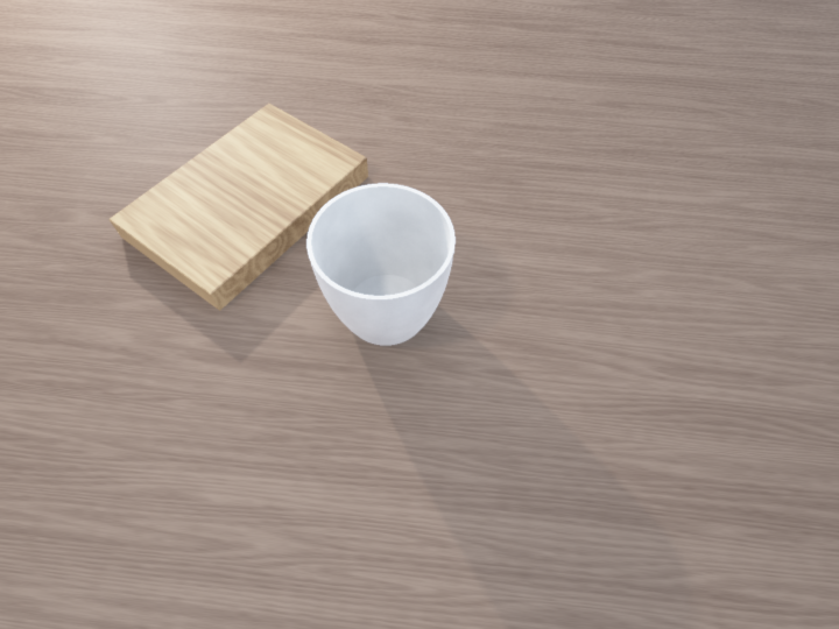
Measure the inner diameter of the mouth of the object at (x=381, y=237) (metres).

About 0.093 m

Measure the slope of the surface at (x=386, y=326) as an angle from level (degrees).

About 82°

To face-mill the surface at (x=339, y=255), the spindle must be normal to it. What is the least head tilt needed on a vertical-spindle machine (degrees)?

About 79°

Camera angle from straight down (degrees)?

About 31°

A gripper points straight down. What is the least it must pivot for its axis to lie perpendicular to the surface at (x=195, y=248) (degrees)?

About 0°

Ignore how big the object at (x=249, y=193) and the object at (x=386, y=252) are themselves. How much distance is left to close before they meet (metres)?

About 0.063 m

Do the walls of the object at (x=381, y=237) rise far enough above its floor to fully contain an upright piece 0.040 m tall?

Yes

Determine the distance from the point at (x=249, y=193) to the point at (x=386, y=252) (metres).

About 0.135 m

